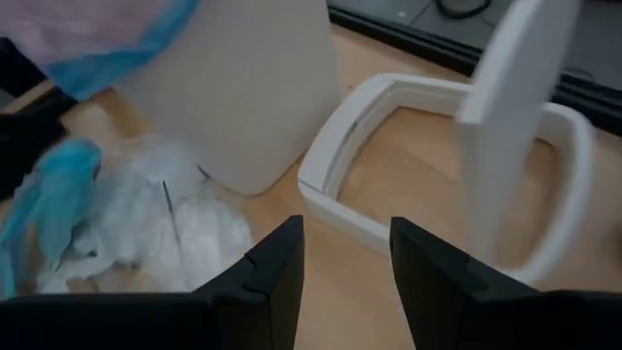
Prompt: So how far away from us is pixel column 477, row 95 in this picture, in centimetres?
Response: about 13 centimetres

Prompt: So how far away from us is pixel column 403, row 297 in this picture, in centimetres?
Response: about 9 centimetres

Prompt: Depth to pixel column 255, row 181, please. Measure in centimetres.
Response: about 36 centimetres

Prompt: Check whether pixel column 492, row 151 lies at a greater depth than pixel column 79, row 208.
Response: no

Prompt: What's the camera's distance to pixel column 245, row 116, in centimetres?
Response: about 29 centimetres

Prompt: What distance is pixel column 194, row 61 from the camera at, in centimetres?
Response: about 22 centimetres

